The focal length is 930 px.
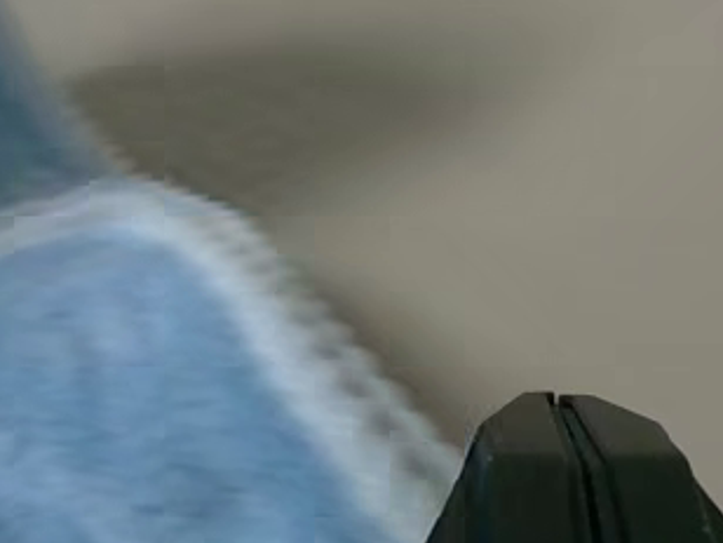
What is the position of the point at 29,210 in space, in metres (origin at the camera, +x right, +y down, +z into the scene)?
(-0.056, -0.010, 0.165)

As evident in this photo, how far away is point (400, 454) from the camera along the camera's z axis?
109mm

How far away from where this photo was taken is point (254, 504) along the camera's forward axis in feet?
0.39

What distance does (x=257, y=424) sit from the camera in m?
0.13

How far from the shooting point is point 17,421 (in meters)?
0.13

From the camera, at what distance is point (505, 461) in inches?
2.77

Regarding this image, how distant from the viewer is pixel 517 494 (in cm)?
6.7

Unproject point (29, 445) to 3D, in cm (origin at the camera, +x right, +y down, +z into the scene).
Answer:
(-4.5, 2.4, 13.1)

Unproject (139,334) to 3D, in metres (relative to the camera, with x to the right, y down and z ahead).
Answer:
(-0.031, 0.009, 0.135)

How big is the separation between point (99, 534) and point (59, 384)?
0.02m

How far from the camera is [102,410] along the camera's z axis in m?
0.13

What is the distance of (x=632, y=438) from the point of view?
0.248ft

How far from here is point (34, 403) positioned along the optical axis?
0.13 meters

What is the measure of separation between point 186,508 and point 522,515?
0.07 meters
